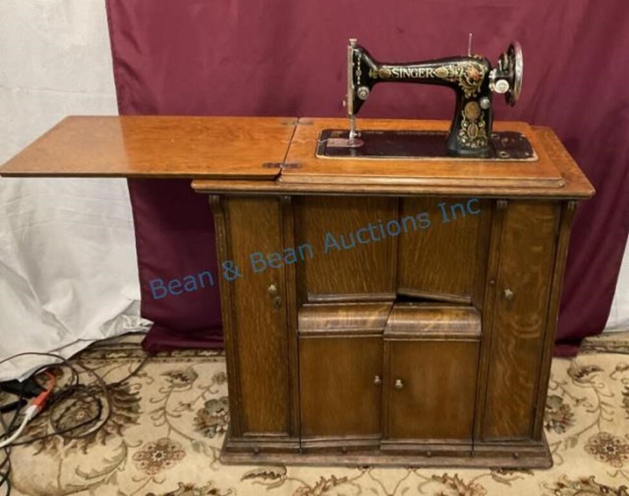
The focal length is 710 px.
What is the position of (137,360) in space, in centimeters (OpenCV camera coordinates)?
(-54, 34, 217)

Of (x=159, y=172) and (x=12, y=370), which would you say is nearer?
(x=159, y=172)

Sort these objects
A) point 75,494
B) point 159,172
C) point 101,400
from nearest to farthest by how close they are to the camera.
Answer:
point 159,172 < point 75,494 < point 101,400

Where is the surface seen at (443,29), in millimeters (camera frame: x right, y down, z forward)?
(324, -549, 1785)

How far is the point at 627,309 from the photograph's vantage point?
221 centimetres

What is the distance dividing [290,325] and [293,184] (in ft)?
1.17

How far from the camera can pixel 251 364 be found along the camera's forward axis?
1676mm

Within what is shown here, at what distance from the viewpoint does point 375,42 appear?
1.81 metres

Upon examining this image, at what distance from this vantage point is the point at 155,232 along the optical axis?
80.9 inches

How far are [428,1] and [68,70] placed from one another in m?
0.98

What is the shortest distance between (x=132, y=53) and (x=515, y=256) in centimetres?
109

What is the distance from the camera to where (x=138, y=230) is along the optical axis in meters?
2.05

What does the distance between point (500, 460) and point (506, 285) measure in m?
0.48

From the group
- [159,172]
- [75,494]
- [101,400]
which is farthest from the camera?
[101,400]

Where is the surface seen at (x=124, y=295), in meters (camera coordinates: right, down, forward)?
(-0.60, 0.15, 2.23)

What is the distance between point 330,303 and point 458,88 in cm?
56

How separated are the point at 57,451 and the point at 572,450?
1.32m

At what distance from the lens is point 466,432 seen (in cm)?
175

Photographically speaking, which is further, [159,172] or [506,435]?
[506,435]

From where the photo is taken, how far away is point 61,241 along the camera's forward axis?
2.14 m

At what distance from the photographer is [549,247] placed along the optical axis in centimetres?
151

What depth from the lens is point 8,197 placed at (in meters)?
2.04
